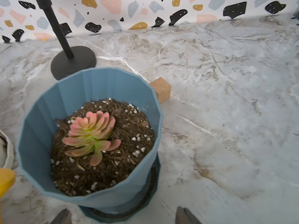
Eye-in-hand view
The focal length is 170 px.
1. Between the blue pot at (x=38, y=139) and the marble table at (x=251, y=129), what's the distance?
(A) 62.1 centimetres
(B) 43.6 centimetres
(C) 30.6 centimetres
(C)
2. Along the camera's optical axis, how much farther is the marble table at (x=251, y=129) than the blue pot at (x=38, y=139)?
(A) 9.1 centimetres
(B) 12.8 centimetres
(B)
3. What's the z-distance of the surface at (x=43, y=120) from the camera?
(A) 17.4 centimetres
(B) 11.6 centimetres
(A)
